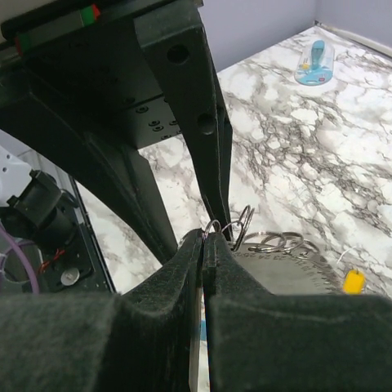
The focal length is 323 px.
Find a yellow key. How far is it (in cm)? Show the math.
Position in the image: (354, 282)
Edge pixels: (344, 282), (364, 282)
Size in pixels = 364 − 344 = 20 px
Actual size ≈ 2.5 cm
Depth = focal length × actual size / size in pixels = 323 × 2.5 / 20 = 40.4 cm
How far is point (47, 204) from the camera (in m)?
0.463
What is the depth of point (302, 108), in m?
0.650
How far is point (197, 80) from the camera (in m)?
0.117
